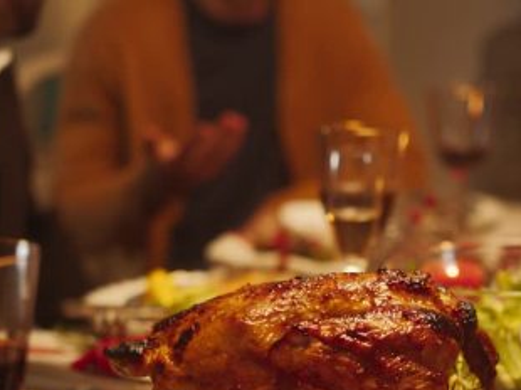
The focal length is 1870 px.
Depth reading at the roasted turkey at [315, 345]? Answer in a sentence.
Seen from the camera, the roasted turkey at [315, 345] lies at a depth of 1.54 meters.

